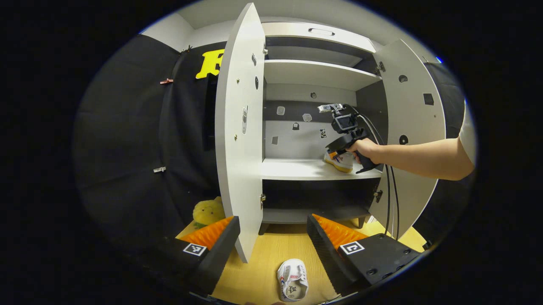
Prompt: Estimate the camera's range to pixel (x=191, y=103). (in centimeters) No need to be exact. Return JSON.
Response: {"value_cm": 73}

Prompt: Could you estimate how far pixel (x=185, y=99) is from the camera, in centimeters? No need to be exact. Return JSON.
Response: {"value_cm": 72}

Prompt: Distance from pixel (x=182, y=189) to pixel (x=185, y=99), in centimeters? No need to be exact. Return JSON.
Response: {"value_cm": 73}

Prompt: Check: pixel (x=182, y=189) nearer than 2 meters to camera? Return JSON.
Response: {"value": true}

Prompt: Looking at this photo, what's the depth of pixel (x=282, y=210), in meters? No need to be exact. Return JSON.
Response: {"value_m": 0.49}

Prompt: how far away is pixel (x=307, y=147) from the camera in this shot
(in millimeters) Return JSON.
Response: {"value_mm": 644}

